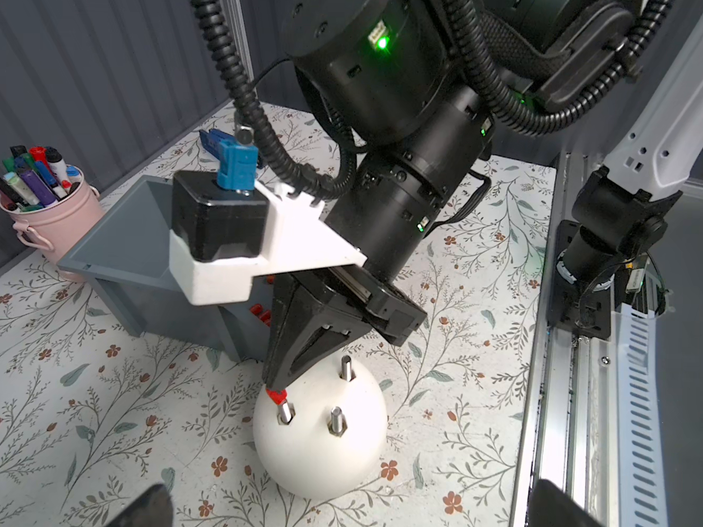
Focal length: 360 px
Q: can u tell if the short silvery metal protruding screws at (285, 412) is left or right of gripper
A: left
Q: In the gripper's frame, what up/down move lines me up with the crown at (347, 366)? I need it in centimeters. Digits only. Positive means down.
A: 8.5
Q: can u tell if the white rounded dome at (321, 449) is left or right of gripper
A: left
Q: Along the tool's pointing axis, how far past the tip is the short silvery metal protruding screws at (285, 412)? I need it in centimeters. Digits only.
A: 13.8
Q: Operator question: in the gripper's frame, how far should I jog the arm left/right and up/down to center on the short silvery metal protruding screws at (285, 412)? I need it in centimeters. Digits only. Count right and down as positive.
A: (-4.4, 10.2)
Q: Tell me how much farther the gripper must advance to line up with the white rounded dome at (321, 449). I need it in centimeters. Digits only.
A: 12.7
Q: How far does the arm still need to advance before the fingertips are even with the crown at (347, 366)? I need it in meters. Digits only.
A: 0.168
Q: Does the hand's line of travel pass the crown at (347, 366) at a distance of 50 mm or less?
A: no
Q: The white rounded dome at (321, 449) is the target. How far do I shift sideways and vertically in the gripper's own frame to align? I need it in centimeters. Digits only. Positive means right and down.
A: (-1.8, 12.5)
